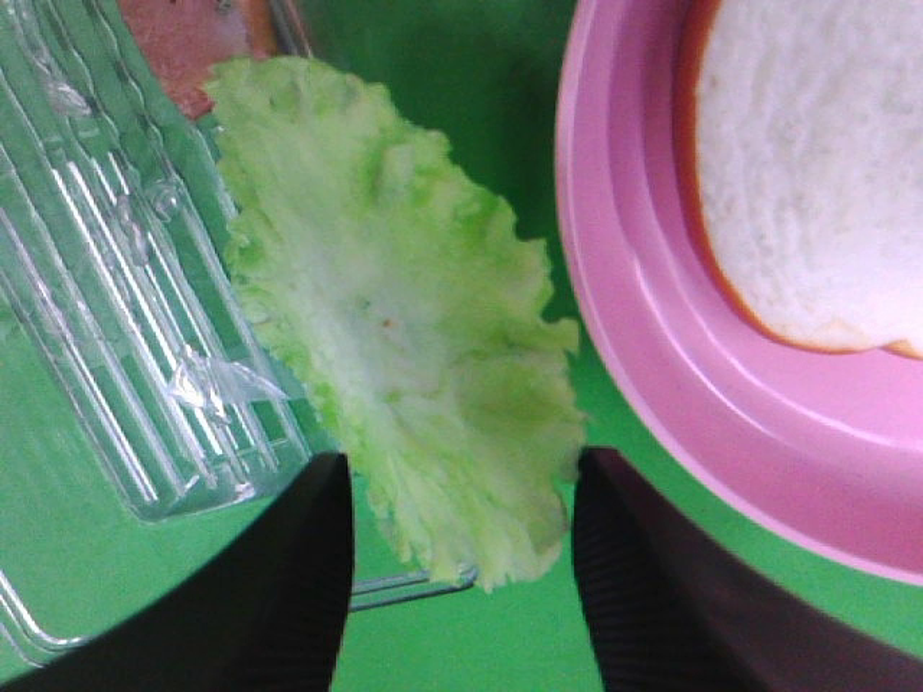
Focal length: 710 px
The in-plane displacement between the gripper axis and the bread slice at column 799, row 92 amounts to 6.7 centimetres to the right and 6.3 centimetres up.
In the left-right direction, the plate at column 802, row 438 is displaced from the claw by 8.6 centimetres to the right.
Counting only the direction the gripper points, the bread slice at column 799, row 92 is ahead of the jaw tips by 4.3 centimetres.
